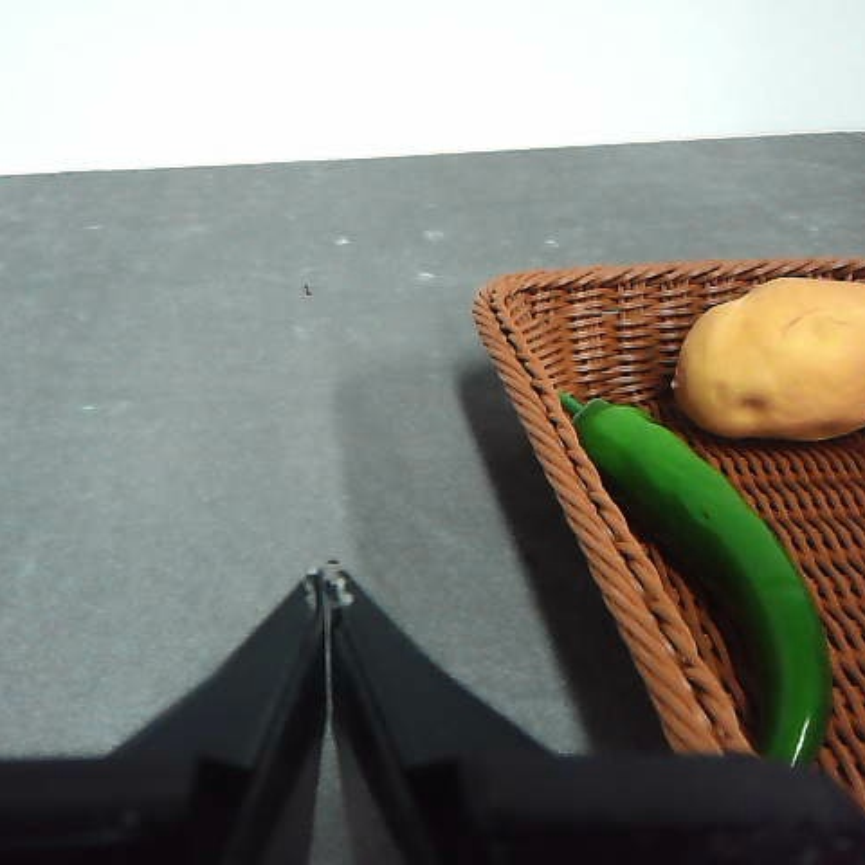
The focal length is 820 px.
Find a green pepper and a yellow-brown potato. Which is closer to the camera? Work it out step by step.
Green pepper: at (683, 503), depth ≈ 27.2 cm
Yellow-brown potato: at (788, 361), depth ≈ 30.3 cm
Comparison: 27.2 < 30.3
Closer to the camera: green pepper
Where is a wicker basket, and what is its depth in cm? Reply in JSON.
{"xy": [588, 332], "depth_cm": 37.4}
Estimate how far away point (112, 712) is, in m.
0.255
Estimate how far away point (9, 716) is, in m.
0.255
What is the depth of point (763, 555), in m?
0.248
